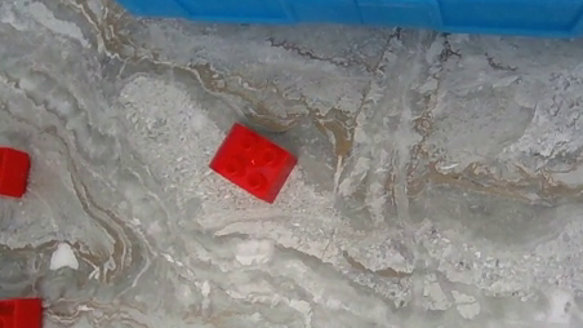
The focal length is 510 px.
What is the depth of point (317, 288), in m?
0.289
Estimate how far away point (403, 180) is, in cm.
29.0
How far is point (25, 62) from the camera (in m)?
0.369
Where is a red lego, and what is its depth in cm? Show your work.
Position in the image: (253, 162)
Endpoints: (222, 144), (285, 182)
Apparent size = sqrt((285 - 222)^2 + (182 - 144)^2) = 74 px
Actual size ≈ 4.4 cm
Distance from the camera = focal length * actual size / apparent size = 510 * 4.4 / 74 = 30.3 cm
